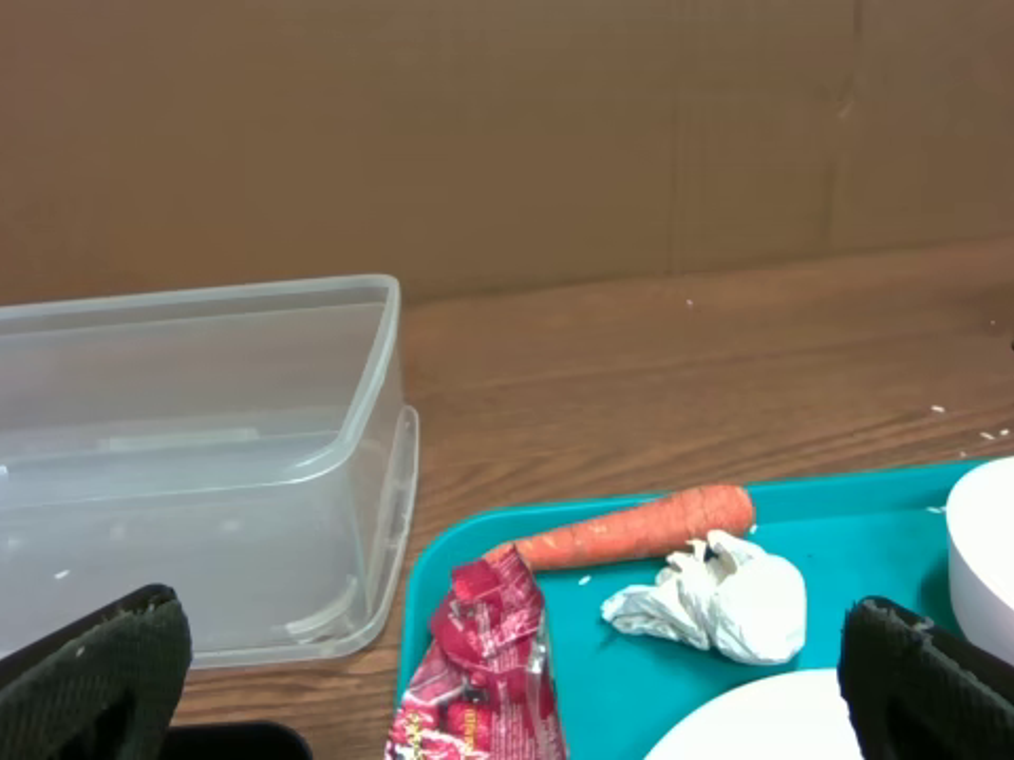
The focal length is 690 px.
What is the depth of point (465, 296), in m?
0.620
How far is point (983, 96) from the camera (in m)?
0.576
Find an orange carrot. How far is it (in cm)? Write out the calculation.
Pixel: (645, 530)
Edge pixels: (629, 509), (642, 558)
Span in the image = sqrt((642 - 629)**2 + (558 - 509)**2) = 51 px
Physical span ~ 2.3 cm
Depth = focal length * physical span / span in the image = 690 * 2.3 / 51 = 31.1 cm
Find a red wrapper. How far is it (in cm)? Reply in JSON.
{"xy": [480, 706], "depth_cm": 24.3}
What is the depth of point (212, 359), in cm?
40.6
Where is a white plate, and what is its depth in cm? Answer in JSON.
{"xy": [776, 718], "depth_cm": 23.8}
